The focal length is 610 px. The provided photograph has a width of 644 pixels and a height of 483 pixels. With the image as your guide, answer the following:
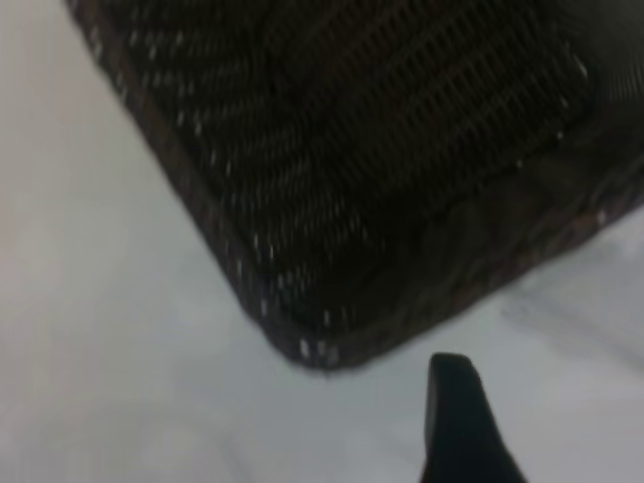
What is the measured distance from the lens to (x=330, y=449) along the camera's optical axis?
34.9 cm

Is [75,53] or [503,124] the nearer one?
[503,124]

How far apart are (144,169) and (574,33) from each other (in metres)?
0.250

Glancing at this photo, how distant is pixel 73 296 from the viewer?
40.9 centimetres

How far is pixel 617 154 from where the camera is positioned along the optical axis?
0.684 feet

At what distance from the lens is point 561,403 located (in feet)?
0.988

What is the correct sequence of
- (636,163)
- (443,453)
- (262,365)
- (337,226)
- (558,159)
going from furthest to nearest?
(262,365), (337,226), (558,159), (636,163), (443,453)

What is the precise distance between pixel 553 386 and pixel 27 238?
34.2cm

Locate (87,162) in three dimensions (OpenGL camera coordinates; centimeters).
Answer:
(-14.8, 5.4, -39.7)

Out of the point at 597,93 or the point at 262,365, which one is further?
the point at 262,365

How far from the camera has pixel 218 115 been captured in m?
0.286

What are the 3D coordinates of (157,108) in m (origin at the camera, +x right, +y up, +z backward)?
(-0.067, 0.059, -0.261)

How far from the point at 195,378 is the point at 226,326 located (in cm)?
4.1

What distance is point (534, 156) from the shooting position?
29.3 centimetres

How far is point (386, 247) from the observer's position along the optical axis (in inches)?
12.72

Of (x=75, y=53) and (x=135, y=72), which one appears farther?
(x=75, y=53)

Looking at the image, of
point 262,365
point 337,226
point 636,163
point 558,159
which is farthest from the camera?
point 262,365

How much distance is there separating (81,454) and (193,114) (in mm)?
267

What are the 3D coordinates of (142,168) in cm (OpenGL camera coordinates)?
(-10.8, 4.9, -38.2)

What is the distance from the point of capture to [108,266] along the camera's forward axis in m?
0.397

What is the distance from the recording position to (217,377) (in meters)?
0.373

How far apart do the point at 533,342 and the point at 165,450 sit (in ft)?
0.772

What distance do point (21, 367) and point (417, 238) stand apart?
0.297 metres
